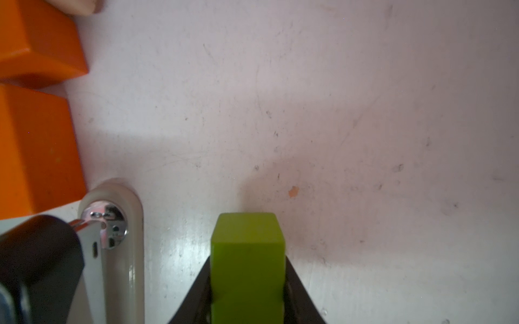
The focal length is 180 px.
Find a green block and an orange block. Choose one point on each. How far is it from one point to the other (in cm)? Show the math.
Green block: at (247, 240), depth: about 7.5 cm
Orange block: at (42, 182), depth: about 9.1 cm
Offset across the image: about 10.6 cm
Depth offset = 9.1 - 7.5 = 1.6 cm
Distance = sqrt(offset across the image^2 + depth offset^2) = sqrt(10.6^2 + 1.6^2) = 10.7 cm
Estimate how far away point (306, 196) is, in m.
0.11
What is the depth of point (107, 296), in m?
0.11
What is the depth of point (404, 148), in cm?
10.9
